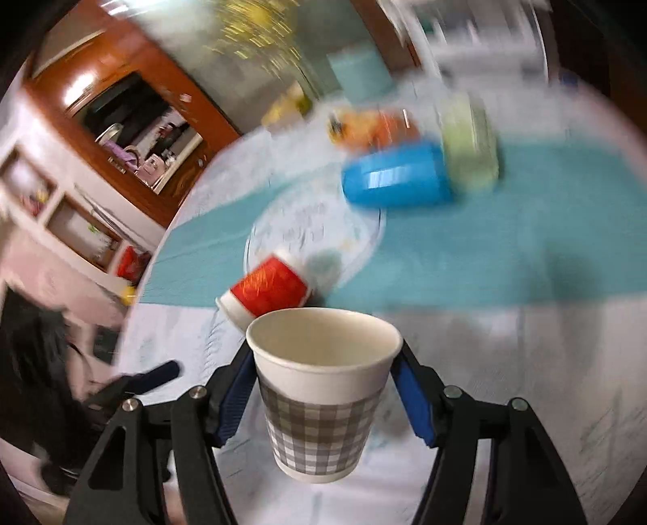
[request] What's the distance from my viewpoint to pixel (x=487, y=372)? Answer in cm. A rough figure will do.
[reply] 14
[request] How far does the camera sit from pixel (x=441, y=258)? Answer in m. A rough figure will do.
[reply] 0.20
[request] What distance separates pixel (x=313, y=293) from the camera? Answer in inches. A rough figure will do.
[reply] 10
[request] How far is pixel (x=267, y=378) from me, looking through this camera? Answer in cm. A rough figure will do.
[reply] 9
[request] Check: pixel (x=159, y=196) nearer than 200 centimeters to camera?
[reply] Yes
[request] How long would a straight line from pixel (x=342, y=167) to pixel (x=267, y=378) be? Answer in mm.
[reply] 314
